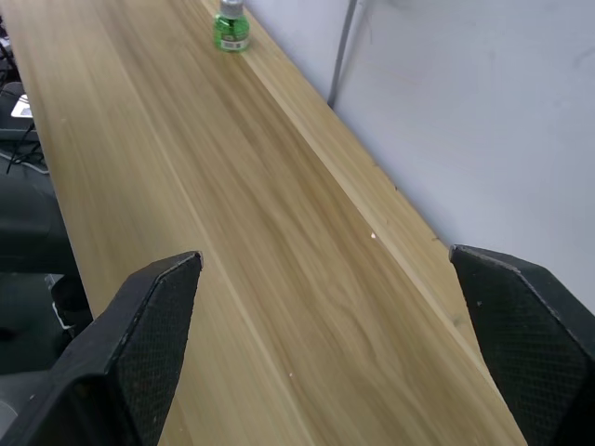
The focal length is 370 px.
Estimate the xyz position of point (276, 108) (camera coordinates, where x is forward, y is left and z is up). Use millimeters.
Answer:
(403, 24, 126)

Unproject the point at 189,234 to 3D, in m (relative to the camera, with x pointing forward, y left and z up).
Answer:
(0.307, 0.092, -0.011)

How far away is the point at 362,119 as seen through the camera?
394 mm

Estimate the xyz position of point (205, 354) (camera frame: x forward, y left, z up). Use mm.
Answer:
(259, 66, -95)

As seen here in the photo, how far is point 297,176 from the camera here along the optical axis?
356mm

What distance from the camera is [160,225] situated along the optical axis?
0.308 m

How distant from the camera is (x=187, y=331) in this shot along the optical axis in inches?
3.63

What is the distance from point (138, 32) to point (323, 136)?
0.897 ft

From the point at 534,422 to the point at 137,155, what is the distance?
1.161 ft

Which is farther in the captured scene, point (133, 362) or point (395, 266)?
point (395, 266)

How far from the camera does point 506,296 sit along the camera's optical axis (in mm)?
79

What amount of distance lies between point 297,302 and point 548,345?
23.0 cm

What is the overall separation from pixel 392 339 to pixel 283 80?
314 mm

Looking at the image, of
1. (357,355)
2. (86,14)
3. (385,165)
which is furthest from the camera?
(86,14)

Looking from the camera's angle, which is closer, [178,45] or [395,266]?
[395,266]

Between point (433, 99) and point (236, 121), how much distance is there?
19.7 centimetres

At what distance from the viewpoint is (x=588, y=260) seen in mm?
237

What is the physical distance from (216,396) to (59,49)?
422 millimetres

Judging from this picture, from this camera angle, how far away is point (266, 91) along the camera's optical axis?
41.6cm

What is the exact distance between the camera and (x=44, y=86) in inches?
14.96

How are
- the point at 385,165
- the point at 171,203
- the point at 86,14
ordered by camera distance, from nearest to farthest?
1. the point at 171,203
2. the point at 385,165
3. the point at 86,14

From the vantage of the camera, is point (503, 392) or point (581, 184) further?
point (581, 184)

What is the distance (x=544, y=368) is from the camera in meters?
0.067
